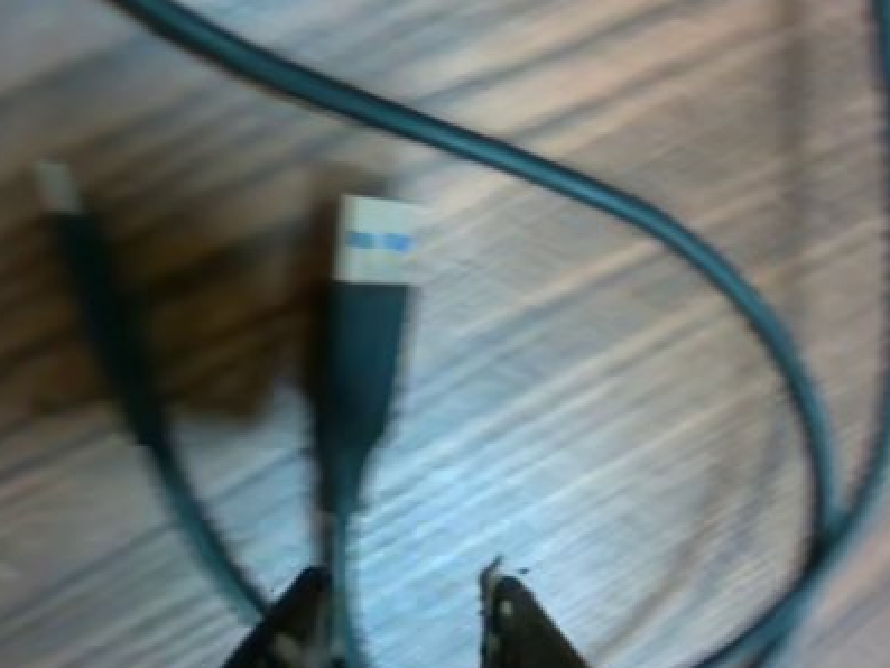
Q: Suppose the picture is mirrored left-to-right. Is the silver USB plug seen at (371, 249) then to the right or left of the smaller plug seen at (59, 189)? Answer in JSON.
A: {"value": "left"}
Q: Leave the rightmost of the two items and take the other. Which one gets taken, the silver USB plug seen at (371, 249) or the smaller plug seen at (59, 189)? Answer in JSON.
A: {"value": "the smaller plug"}
